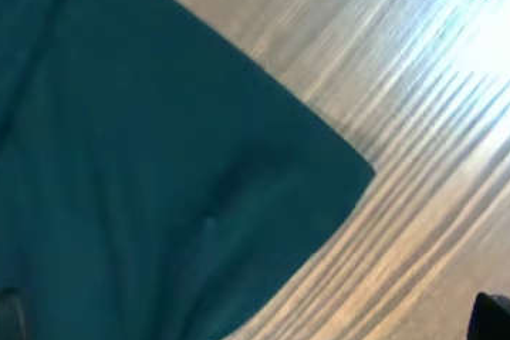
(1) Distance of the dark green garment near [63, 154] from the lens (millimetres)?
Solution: 247 millimeters
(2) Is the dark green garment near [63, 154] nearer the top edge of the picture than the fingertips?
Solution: yes
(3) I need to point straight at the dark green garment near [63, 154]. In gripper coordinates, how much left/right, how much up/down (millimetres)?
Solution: left 106 millimeters, down 36 millimeters
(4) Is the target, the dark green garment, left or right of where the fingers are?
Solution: left
